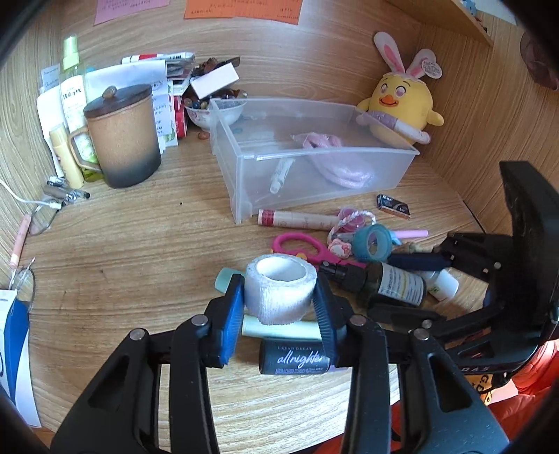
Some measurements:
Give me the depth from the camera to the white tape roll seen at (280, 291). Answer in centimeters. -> 9.6 cm
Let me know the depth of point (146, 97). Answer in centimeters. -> 17.0 cm
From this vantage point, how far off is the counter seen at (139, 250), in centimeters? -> 17.2 cm
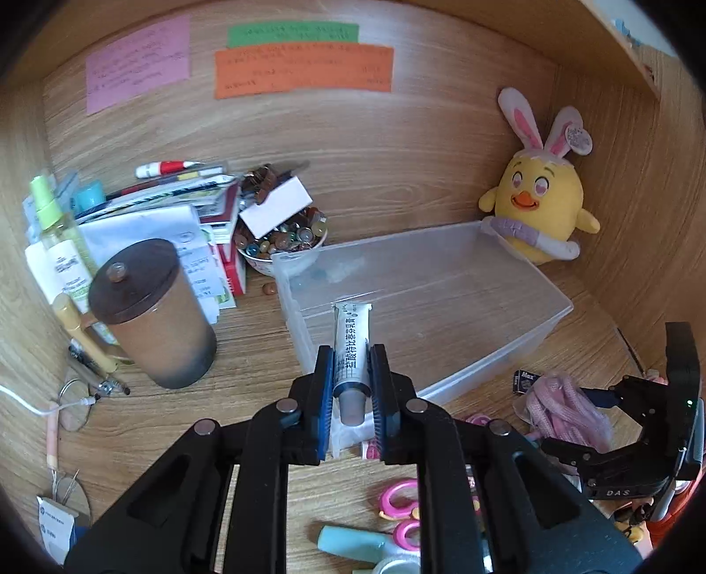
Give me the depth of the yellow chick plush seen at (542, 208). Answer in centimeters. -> 30.0 cm
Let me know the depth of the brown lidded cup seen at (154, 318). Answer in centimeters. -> 15.3 cm
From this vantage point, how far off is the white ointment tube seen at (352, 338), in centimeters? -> 11.6 cm
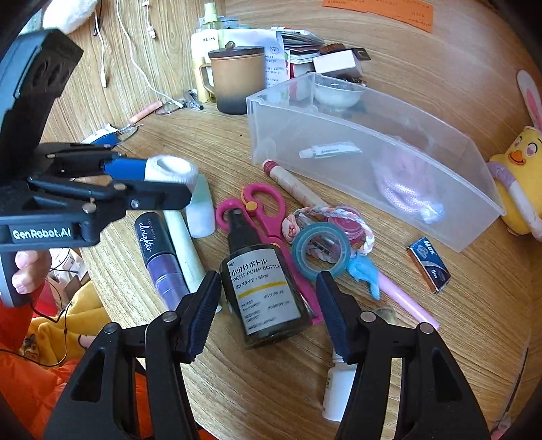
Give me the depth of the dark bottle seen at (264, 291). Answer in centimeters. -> 9.9 cm
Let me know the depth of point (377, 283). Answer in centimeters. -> 12.9 cm
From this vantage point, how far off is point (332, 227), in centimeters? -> 13.4 cm
